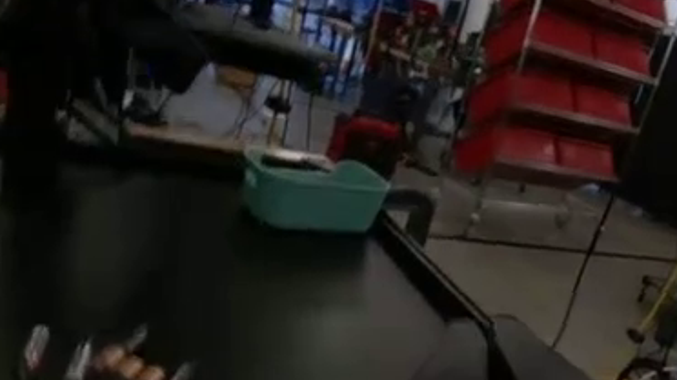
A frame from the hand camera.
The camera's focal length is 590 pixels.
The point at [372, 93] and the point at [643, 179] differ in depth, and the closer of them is the point at [643, 179].
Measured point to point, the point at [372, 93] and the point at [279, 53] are 3.83 m apart.
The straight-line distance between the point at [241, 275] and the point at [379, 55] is 4.52 m.
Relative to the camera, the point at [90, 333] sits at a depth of 0.39 m.
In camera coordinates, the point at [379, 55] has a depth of 4.86 m.
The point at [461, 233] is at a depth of 3.56 m.
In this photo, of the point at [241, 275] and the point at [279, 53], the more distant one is the point at [279, 53].
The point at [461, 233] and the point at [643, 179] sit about 1.40 m from each other.
